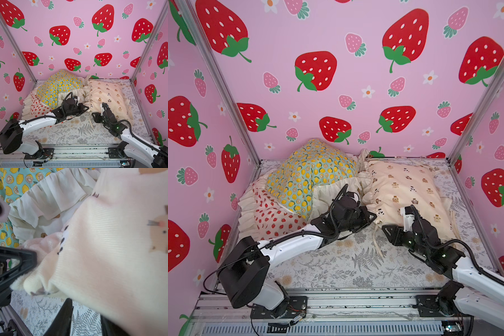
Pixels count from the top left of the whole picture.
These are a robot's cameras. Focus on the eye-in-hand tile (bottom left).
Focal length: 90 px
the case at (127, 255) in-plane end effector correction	Right by 2.8cm, up by 5.7cm
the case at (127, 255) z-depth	6.4cm
